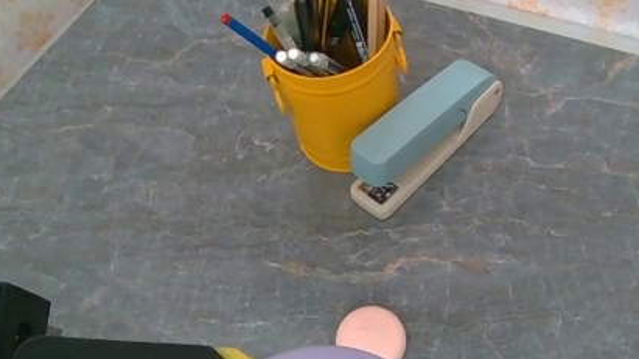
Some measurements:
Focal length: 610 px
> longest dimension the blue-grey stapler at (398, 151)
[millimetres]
146
